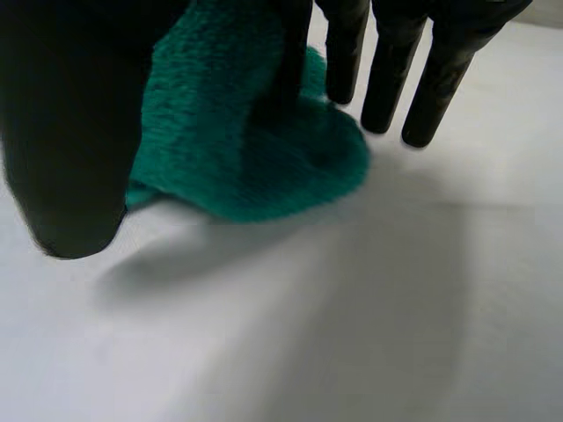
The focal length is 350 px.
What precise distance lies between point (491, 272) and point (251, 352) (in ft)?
0.295

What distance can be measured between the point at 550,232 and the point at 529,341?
0.061 metres

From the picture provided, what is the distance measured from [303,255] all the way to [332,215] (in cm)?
2.6

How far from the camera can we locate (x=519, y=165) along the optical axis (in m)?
0.182

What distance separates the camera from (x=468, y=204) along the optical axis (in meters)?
0.154

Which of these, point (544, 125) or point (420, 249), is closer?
point (420, 249)

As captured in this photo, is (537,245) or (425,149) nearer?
(537,245)

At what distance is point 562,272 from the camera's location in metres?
0.125

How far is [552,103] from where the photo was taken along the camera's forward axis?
252 mm

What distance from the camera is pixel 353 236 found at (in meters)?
0.135

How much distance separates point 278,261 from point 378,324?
0.130ft

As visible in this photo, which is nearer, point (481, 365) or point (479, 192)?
point (481, 365)

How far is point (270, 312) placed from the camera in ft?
0.354

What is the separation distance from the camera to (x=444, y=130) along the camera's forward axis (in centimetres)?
21.1

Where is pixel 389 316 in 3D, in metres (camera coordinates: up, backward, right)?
(-0.034, -0.108, 0.035)

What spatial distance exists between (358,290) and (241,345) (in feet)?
0.139

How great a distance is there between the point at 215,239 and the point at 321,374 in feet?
0.204

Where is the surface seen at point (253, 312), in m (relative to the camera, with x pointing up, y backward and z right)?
(-0.032, -0.108, -0.008)

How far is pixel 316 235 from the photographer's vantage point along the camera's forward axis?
0.135 meters

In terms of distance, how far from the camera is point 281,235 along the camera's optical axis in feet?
0.441

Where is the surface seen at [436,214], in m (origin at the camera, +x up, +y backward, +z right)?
(-0.003, -0.148, 0.068)

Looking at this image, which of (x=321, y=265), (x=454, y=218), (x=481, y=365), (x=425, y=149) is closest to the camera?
(x=481, y=365)

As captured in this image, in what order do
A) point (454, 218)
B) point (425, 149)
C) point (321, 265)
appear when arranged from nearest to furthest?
point (321, 265) < point (454, 218) < point (425, 149)
